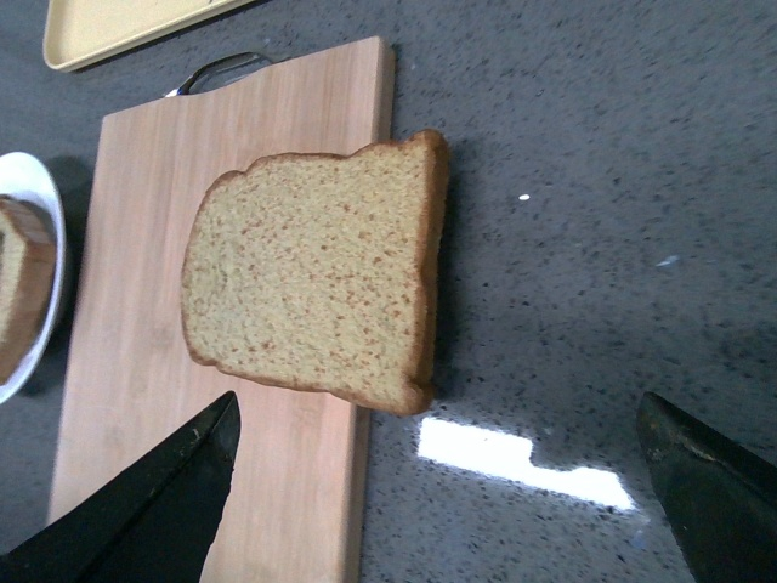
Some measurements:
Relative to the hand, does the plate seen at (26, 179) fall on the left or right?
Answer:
left
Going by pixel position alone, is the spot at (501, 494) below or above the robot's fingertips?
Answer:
Below.
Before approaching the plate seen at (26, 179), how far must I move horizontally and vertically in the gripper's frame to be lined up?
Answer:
Left by 11.3 inches and down by 1.4 inches.
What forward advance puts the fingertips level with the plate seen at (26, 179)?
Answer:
Approx. 11.3 inches.
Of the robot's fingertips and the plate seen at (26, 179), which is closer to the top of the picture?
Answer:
The plate seen at (26, 179).
